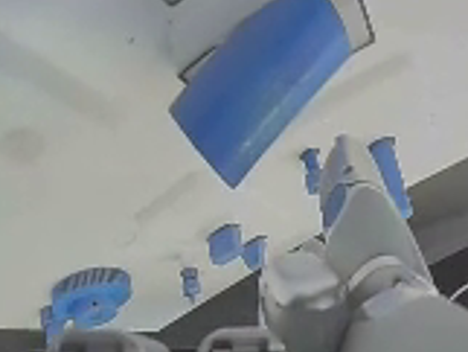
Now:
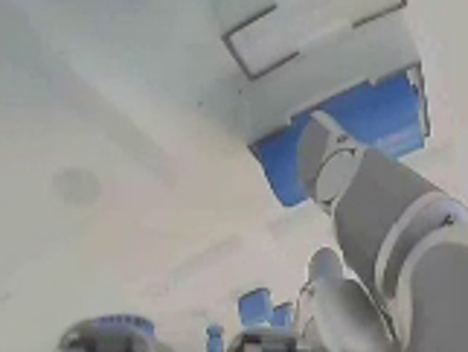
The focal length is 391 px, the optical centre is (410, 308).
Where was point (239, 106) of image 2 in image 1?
[168, 35]
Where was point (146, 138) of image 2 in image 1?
[83, 85]
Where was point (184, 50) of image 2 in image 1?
out of view
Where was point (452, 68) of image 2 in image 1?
out of view
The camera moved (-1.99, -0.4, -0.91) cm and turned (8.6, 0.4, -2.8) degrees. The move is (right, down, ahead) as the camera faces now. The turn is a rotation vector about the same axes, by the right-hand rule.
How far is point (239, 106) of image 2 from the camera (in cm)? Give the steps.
In image 1: (168, 35)
Lens distortion: too large to triangulate
Depth ≈ 13.7 cm
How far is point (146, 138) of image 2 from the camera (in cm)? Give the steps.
In image 1: (83, 85)
Lens distortion: too large to triangulate
Depth ≈ 12.7 cm
